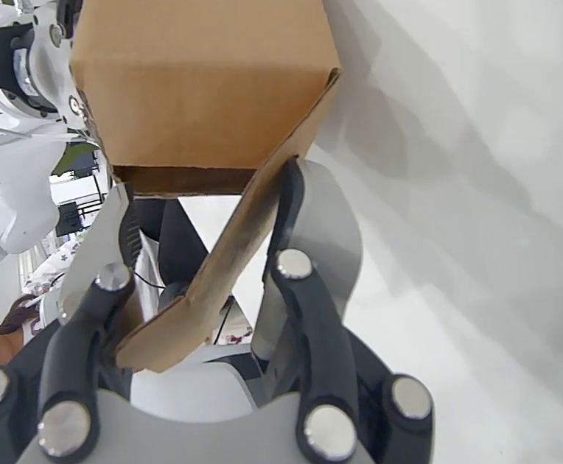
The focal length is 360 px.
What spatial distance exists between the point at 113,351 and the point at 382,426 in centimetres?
5.6

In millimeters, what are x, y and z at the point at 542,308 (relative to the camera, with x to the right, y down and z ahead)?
(77, 22, 118)

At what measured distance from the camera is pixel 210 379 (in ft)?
1.709

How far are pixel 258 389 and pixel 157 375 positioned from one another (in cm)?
15.5

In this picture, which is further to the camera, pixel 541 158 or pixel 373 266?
pixel 373 266

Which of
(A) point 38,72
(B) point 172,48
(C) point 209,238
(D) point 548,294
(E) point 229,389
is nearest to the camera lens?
(B) point 172,48

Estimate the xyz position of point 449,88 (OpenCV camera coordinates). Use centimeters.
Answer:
(5.2, -4.5, 11.3)

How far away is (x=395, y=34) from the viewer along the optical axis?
120 millimetres

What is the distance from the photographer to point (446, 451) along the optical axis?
0.184m

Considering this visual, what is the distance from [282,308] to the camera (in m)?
0.084

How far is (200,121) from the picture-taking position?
11.2 centimetres

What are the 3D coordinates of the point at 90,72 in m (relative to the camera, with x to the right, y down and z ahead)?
(-0.056, -0.047, 0.089)

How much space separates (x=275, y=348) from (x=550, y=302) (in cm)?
8.5

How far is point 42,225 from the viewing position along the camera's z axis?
46.2 centimetres

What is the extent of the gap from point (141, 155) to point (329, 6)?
9.8 centimetres

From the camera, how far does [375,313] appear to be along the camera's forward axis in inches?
7.63

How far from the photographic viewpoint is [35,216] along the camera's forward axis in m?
0.440

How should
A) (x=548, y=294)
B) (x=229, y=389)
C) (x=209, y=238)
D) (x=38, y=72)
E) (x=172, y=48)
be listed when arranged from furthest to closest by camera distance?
(x=229, y=389), (x=209, y=238), (x=38, y=72), (x=548, y=294), (x=172, y=48)

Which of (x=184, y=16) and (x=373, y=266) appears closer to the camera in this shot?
(x=184, y=16)

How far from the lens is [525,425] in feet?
0.456

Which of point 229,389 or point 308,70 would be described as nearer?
point 308,70

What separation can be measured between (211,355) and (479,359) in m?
0.513

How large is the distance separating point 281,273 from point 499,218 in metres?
0.076
